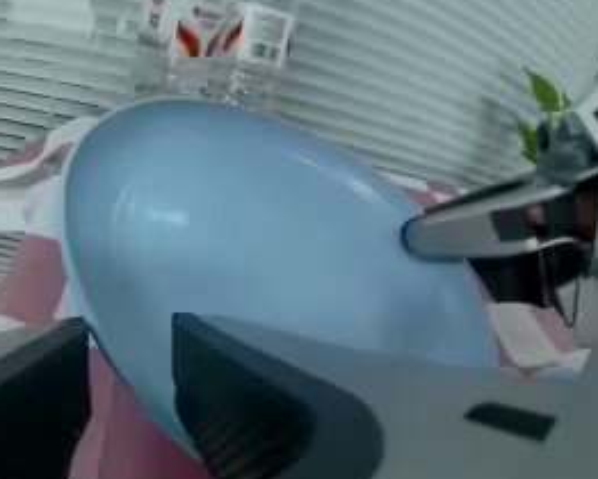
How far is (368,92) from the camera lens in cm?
47.2

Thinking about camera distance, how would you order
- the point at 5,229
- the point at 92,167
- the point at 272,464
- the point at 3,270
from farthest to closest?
the point at 3,270 → the point at 5,229 → the point at 92,167 → the point at 272,464

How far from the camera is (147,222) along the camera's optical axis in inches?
5.72

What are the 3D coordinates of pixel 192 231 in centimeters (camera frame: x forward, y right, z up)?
(16.0, -4.9, 0.3)

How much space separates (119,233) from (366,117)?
43.6cm

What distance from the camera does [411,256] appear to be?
0.242 meters

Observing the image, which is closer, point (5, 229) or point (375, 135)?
point (5, 229)

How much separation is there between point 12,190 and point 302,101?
373 millimetres

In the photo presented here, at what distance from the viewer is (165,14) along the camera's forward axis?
21.0 cm

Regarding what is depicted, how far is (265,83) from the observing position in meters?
0.310

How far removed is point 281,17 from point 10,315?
12.45 inches

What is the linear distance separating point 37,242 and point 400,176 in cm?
49.8

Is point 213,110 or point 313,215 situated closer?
point 213,110

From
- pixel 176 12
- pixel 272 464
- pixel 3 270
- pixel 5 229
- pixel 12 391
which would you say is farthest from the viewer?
pixel 3 270

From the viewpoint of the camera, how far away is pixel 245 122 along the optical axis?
20.4cm

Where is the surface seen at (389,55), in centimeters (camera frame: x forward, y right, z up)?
(44.8, 13.5, 23.2)

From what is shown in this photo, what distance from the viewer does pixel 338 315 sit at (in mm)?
196

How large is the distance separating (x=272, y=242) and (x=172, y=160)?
6.9 centimetres

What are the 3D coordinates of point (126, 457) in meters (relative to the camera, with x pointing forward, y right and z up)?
(0.129, -0.062, -0.098)

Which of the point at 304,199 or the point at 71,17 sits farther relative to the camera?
the point at 71,17

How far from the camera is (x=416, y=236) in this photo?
0.788ft

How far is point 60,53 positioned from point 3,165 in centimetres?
15.1

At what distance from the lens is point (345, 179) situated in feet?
0.814
